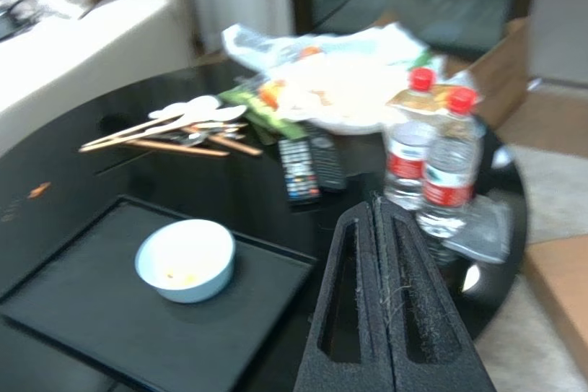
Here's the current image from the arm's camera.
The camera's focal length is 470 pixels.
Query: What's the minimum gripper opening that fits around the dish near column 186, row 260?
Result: Approximately 133 mm
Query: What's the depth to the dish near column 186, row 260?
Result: Approximately 636 mm
